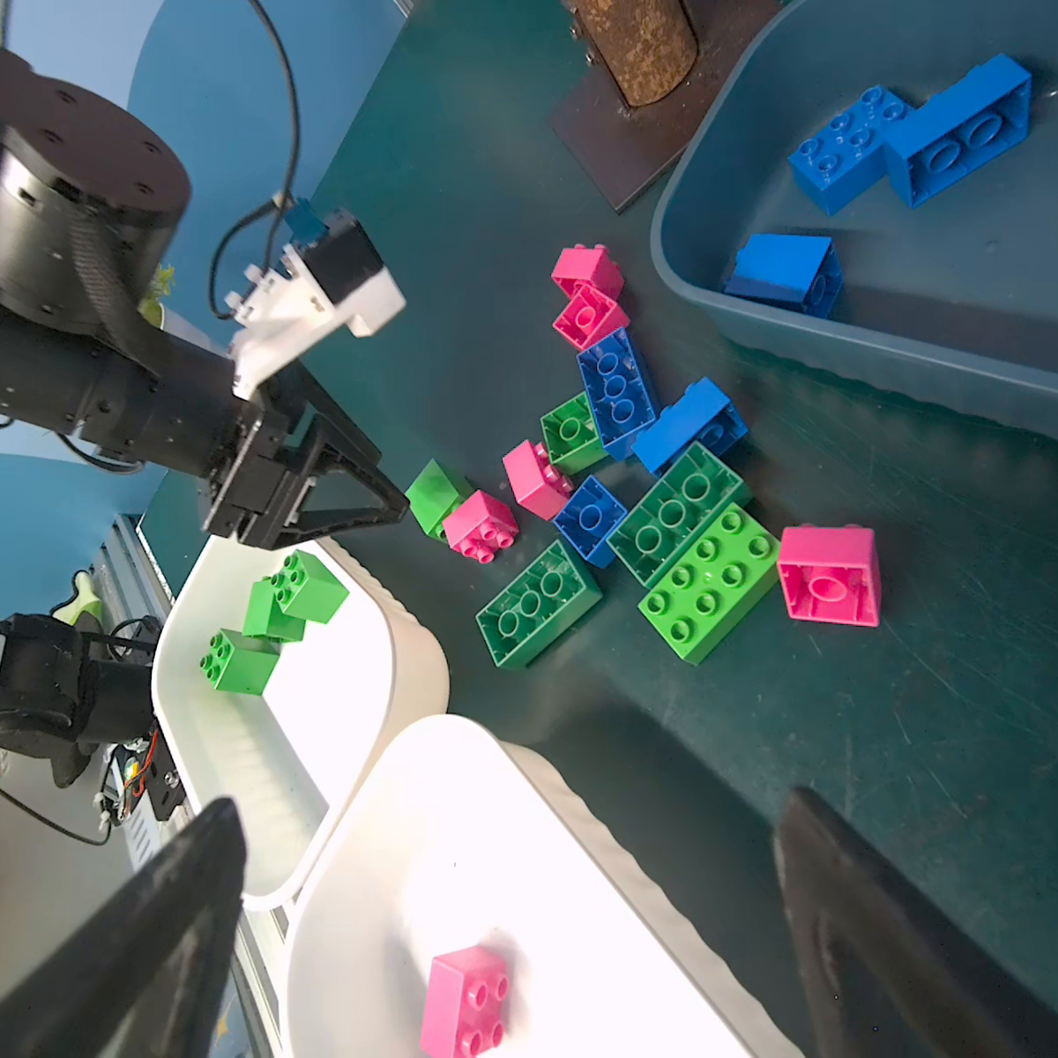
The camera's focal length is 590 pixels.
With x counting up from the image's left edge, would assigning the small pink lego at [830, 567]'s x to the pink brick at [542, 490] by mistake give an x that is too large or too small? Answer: too large
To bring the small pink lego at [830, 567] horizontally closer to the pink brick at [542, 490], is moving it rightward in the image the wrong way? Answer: yes
